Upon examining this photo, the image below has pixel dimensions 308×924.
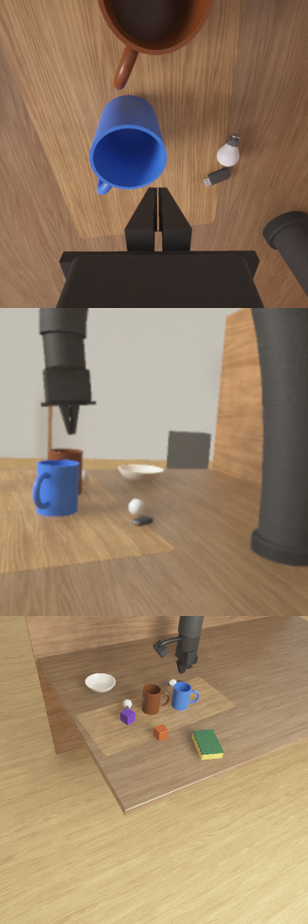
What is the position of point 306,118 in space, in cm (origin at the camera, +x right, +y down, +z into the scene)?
(19.9, -4.6, 27.1)

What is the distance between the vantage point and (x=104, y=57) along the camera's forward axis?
210 millimetres

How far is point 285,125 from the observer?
10.77 inches

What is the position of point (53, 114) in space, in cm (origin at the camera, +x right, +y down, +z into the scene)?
(-11.4, -4.5, 23.6)

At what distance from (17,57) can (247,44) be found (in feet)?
0.766

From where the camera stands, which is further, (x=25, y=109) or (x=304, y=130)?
(x=304, y=130)

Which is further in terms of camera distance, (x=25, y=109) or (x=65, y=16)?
(x=25, y=109)

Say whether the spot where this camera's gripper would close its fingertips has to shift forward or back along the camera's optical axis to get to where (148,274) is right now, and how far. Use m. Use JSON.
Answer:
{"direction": "back", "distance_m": 0.063}

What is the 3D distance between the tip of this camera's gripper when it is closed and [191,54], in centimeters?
15.7

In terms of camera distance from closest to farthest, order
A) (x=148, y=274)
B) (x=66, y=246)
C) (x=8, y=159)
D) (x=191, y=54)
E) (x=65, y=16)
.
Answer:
(x=148, y=274) < (x=65, y=16) < (x=191, y=54) < (x=8, y=159) < (x=66, y=246)

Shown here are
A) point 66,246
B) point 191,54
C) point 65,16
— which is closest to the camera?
point 65,16

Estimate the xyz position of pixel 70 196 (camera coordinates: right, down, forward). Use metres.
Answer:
(-0.122, 0.062, 0.302)

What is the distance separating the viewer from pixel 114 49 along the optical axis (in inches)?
8.15

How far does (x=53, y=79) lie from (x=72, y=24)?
57 mm

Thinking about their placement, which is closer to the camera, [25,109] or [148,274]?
[148,274]

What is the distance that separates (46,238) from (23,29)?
0.305 m

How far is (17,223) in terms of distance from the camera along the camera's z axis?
320mm

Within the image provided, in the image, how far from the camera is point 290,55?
0.227 m

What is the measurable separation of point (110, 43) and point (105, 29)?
0.040 feet

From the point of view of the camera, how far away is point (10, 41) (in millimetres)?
195

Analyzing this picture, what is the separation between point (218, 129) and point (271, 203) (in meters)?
0.185

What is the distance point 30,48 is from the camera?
0.656 ft

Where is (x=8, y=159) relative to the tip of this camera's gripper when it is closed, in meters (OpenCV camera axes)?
(-0.187, -0.022, 0.120)

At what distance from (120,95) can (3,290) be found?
0.464 meters

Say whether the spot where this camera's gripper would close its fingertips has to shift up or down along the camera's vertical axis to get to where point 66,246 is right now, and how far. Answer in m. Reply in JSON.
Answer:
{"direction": "down", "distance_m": 0.133}

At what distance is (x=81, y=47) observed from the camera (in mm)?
203

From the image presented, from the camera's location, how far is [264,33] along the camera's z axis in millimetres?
213
